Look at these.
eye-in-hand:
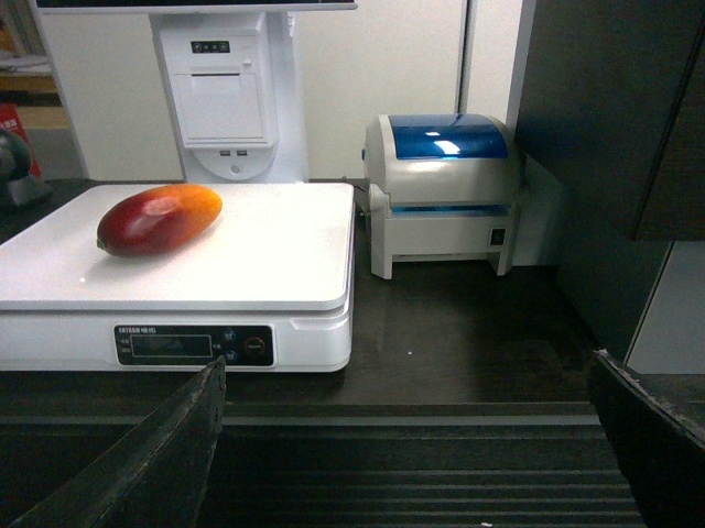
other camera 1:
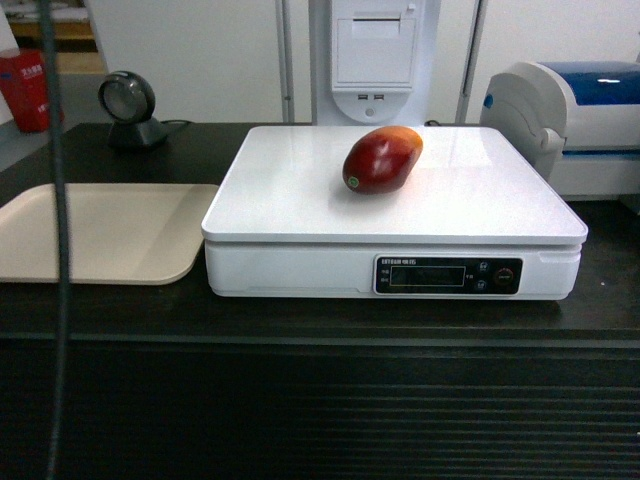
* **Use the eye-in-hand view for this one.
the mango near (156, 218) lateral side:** Left
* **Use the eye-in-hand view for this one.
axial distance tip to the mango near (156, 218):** 28.2 centimetres
